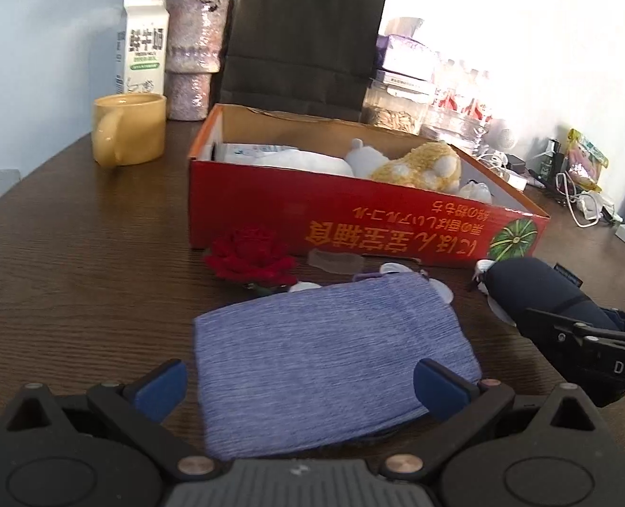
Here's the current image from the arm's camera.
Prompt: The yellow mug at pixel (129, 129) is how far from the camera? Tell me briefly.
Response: Maybe 34.9 centimeters.

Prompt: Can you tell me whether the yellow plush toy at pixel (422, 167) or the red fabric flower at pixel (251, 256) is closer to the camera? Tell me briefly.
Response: the red fabric flower

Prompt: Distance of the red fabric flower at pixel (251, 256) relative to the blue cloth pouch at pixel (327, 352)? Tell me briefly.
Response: Straight line: 7.8 centimeters.

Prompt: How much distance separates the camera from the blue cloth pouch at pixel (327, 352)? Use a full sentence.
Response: The camera is 17.1 centimeters from the blue cloth pouch at pixel (327, 352).

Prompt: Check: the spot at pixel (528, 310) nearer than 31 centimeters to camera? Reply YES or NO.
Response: YES

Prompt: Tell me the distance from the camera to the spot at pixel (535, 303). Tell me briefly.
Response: Estimated at 20.3 centimeters.

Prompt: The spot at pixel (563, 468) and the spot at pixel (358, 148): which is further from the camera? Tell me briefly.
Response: the spot at pixel (358, 148)

